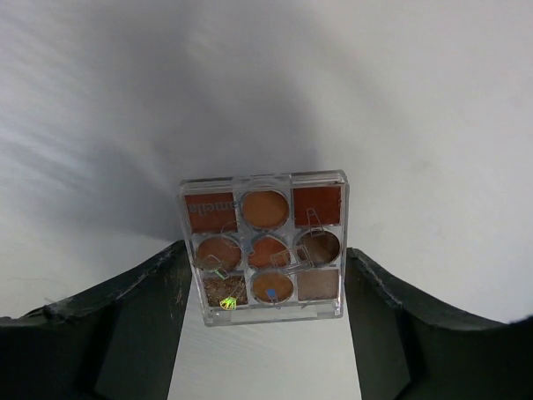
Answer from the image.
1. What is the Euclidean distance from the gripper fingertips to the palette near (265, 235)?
0.02 meters.
